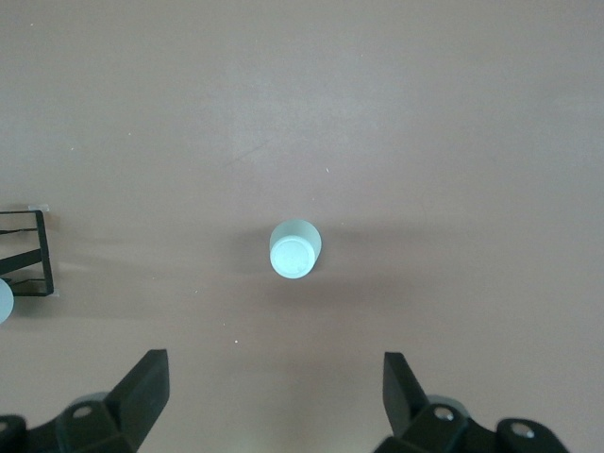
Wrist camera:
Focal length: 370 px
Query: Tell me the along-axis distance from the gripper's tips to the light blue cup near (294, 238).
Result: 0.29 metres
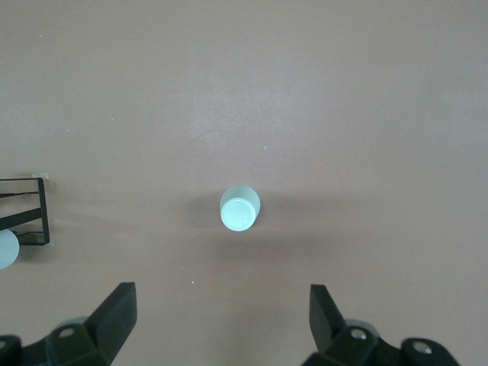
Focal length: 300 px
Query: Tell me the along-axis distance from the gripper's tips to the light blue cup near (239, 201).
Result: 0.31 metres
